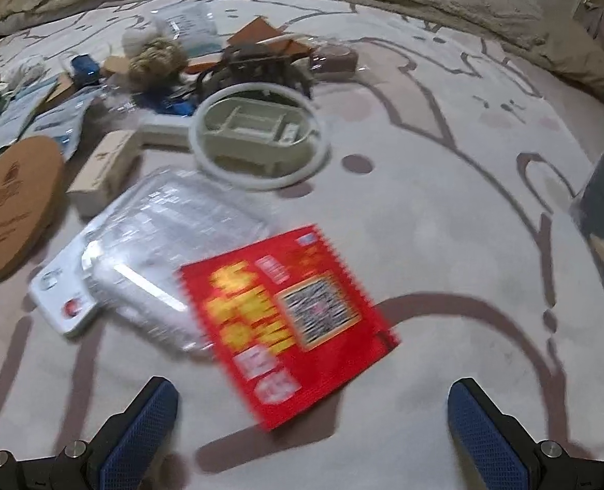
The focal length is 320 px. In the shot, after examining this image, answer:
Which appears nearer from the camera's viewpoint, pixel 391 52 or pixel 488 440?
pixel 488 440

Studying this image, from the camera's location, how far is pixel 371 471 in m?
0.088

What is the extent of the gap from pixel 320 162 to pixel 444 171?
8.7 cm

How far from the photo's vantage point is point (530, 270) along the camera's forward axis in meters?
0.156

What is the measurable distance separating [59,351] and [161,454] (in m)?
0.064

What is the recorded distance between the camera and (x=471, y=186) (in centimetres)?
19.5

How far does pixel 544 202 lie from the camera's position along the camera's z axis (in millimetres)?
205

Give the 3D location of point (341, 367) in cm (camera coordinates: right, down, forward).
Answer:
(1.4, 4.4, 10.8)

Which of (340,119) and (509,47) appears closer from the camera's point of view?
(340,119)

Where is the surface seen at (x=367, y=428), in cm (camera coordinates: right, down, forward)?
(2.3, 6.4, 9.8)

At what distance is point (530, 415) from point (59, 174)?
0.269 meters

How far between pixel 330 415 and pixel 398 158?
16.5 centimetres

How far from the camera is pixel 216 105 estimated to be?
0.182m

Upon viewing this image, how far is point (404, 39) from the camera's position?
406 mm

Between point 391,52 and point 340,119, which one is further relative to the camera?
point 391,52

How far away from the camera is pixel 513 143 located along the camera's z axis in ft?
0.832

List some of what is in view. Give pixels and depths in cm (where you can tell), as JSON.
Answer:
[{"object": "clear plastic case", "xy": [173, 243]}, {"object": "red sachet", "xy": [285, 315], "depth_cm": 11.2}, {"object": "white remote", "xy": [63, 299], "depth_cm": 11.1}]

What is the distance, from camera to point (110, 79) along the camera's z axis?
215 mm
